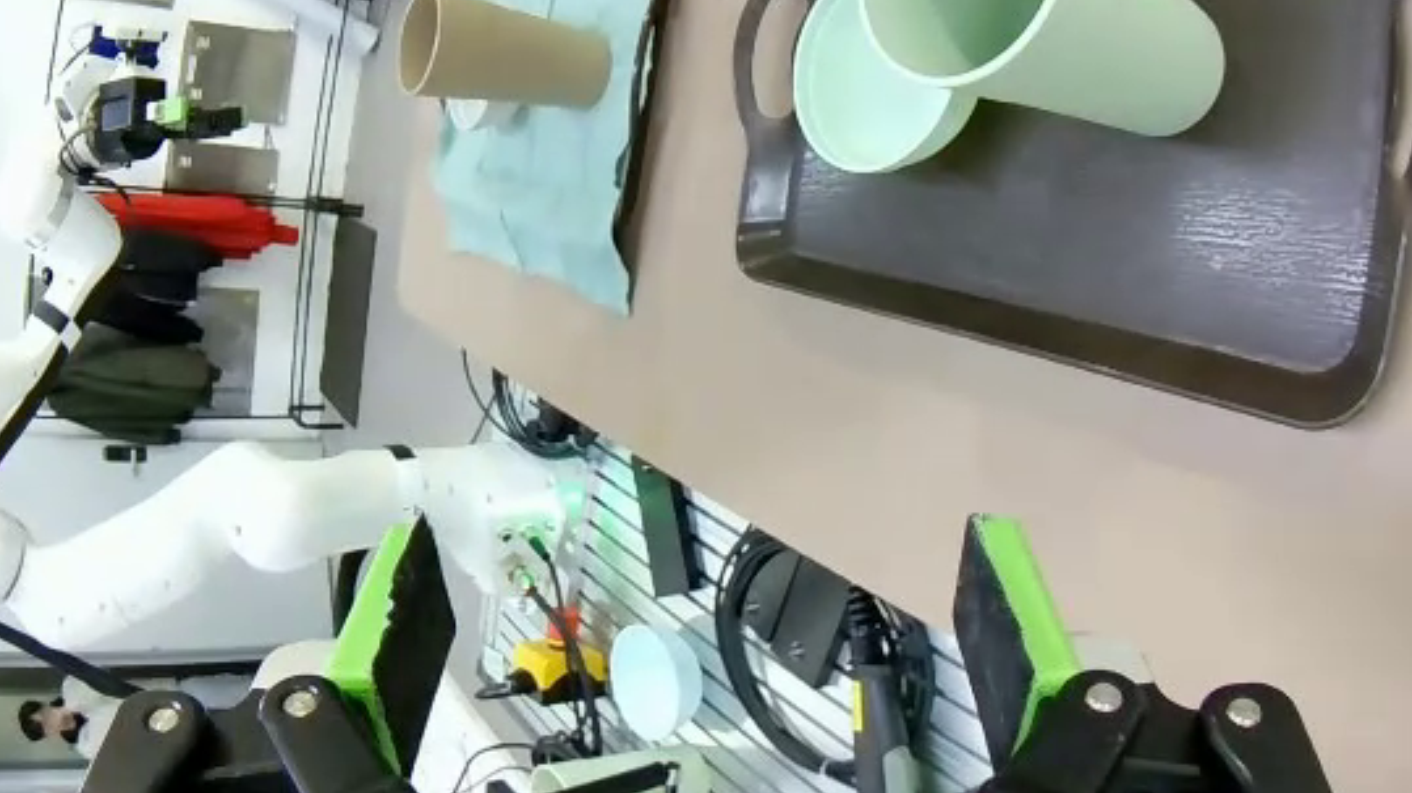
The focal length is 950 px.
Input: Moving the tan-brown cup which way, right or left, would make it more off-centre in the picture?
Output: Left
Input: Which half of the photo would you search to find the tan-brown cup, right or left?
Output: Left
